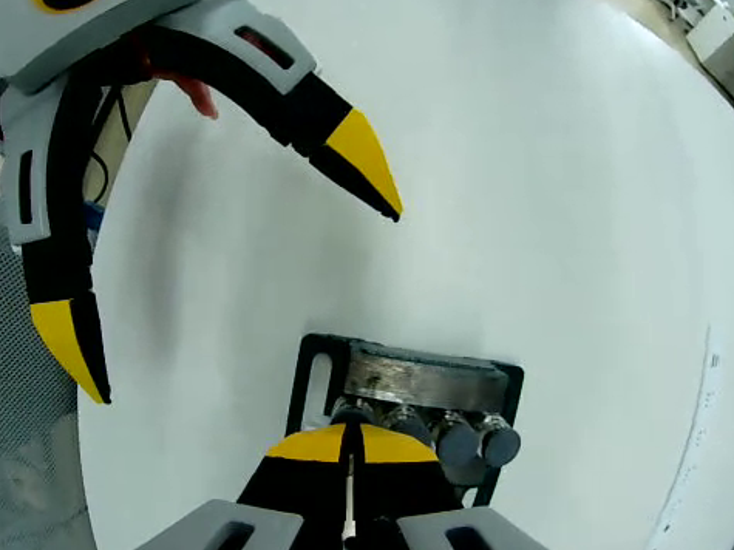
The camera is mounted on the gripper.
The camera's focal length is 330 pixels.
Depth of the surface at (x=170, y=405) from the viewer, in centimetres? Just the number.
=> 18.1
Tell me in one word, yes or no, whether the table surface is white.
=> Yes
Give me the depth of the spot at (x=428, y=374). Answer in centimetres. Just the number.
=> 14.7
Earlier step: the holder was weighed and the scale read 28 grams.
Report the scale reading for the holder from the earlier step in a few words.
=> 28 grams
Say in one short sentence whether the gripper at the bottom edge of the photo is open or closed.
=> The gripper at the bottom edge is closed.
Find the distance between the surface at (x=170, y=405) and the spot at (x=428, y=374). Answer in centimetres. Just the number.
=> 17.0
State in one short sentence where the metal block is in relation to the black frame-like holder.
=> The metal block is in the black holder.
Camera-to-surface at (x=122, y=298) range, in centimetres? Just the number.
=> 19.0
